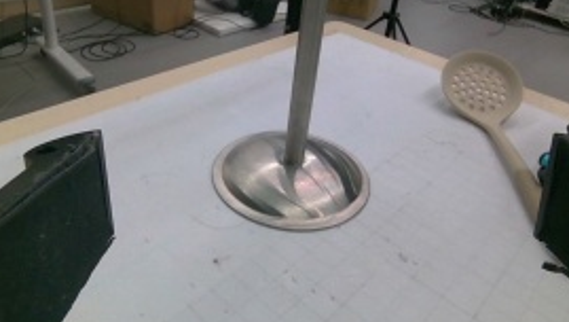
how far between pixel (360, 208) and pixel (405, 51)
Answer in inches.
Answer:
16.8
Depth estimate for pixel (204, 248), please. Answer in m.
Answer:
0.359
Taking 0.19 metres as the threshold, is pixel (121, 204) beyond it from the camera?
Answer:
Yes.
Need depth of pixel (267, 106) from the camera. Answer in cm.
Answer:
55.1
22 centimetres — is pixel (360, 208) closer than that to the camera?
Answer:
No.
